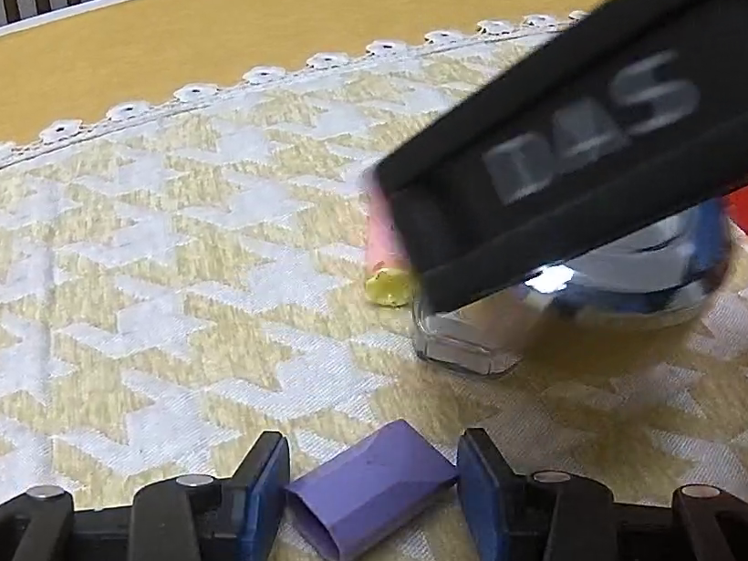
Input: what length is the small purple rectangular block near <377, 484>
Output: 0.038 m.
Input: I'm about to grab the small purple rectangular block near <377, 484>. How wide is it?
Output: 0.022 m.
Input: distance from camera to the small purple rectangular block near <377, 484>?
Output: 0.154 m.
